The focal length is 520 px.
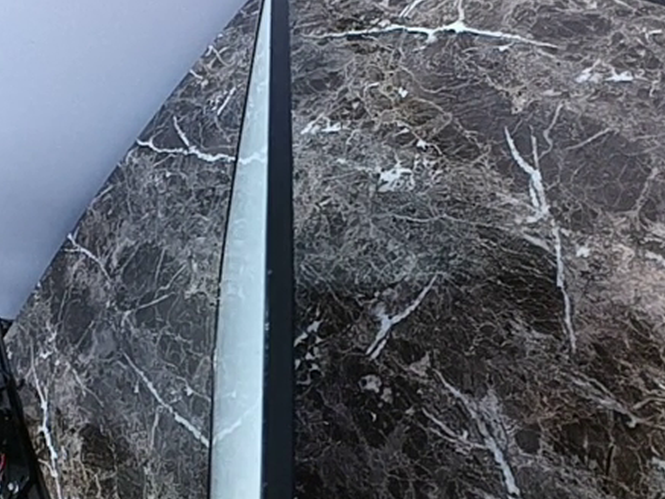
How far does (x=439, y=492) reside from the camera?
0.282 m

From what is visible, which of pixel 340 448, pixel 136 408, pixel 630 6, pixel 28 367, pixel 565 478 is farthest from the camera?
pixel 28 367

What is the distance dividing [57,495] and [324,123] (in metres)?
0.463

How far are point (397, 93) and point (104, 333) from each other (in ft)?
1.251

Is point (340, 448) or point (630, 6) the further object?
point (630, 6)

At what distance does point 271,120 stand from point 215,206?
38.8 cm

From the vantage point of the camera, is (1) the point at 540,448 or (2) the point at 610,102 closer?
(1) the point at 540,448

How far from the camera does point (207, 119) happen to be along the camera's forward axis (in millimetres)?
581

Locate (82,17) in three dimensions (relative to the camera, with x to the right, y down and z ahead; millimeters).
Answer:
(-317, -308, 579)

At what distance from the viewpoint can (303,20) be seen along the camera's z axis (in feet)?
1.863

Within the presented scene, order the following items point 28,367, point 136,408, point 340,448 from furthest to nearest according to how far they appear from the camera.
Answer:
point 28,367
point 136,408
point 340,448

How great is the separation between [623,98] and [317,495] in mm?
346

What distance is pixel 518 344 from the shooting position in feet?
0.979

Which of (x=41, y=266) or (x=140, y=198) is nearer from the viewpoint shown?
(x=140, y=198)

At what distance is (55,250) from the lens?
0.697 meters

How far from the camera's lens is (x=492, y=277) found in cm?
32.6

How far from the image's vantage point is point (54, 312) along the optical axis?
1.925ft

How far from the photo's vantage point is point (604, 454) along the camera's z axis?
0.801 feet

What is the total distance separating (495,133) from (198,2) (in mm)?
507

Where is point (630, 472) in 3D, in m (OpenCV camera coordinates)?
(0.164, 0.116, 0.232)

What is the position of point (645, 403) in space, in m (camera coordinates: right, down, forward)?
(0.174, 0.082, 0.244)

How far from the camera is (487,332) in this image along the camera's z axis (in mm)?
312

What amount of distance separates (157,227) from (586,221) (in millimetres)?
420
